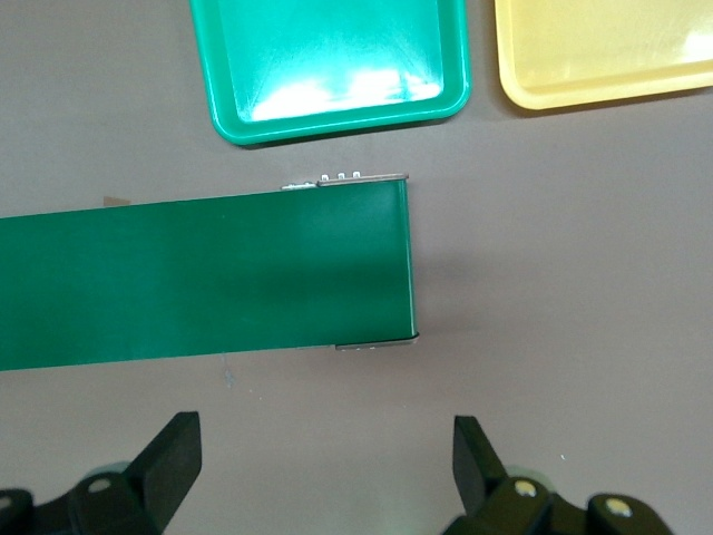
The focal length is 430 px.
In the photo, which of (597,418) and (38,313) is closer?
(38,313)

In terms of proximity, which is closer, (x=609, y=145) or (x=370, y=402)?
(x=609, y=145)

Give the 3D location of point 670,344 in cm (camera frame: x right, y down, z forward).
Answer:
(35.3, 8.6, 48.5)

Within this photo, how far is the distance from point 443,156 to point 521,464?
0.38 meters

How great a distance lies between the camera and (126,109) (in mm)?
440

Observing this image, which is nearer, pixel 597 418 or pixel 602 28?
pixel 602 28

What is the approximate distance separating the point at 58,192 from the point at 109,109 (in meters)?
0.11

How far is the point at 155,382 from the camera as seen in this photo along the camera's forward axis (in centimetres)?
50.4

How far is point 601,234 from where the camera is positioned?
0.46m

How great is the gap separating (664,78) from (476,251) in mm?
238

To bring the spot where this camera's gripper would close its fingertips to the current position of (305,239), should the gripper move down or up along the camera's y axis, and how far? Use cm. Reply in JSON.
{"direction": "up", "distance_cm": 8.7}

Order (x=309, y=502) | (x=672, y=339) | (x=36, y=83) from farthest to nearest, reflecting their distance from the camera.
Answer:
(x=309, y=502) → (x=672, y=339) → (x=36, y=83)

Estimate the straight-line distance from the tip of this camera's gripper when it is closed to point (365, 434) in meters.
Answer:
0.38

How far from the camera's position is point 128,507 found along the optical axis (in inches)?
3.84

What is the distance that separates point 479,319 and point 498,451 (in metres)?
0.17

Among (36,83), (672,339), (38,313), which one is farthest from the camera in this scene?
(672,339)

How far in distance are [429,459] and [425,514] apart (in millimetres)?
80

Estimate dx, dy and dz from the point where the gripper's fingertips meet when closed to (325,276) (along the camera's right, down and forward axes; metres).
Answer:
(-0.020, -0.053, 0.236)

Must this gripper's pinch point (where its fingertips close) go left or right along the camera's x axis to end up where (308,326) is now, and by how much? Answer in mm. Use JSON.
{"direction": "left", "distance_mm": 38}

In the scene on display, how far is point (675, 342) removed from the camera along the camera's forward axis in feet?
1.59

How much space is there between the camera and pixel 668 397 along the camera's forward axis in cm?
49.9

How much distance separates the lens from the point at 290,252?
0.40 m

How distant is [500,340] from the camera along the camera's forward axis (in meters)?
0.49

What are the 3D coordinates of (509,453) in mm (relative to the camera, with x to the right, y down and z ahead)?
(182, 222, 518)

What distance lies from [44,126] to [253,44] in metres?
0.24

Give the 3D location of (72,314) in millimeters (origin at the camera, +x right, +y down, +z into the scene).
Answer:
(-273, 43, 407)

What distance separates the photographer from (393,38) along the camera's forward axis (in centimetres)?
42.2
